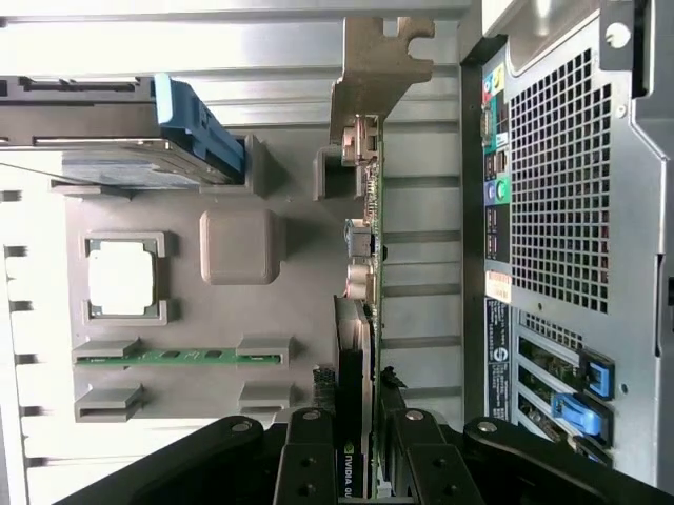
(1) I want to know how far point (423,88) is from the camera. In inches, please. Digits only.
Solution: 11.8
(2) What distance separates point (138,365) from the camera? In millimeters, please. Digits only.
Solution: 272
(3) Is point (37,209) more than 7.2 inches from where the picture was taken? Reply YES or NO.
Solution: YES
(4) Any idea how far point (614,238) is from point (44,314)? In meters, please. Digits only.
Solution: 0.358
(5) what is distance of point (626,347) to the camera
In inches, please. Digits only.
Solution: 6.2
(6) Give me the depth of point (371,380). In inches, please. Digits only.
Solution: 5.1
